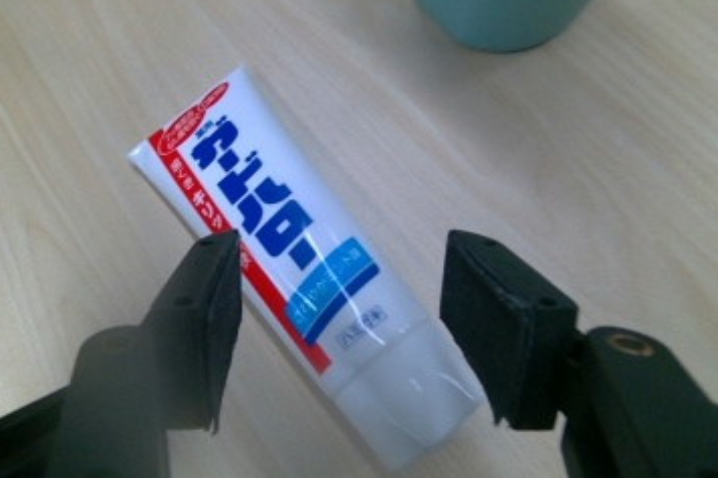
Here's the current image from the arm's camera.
[request] If you cropped rows off the bottom of the photo one at a time, which of the teal mug or the white plastic toothpaste tube would disappear first?
[reply] The white plastic toothpaste tube
[request] Which side of the photo is the teal mug on, left or right?
[reply] Right
[request] A mislabeled point sits on the white plastic toothpaste tube although it was supposed to mark the teal mug. Is the mistake an offset to the right or left?
[reply] Left
[request] Scanning upward from the bottom edge of the image, which of the teal mug or the white plastic toothpaste tube do you hit first?
[reply] The white plastic toothpaste tube
[request] Pushing the white plastic toothpaste tube leftward: does that bring it nearer the image centre?
[reply] No
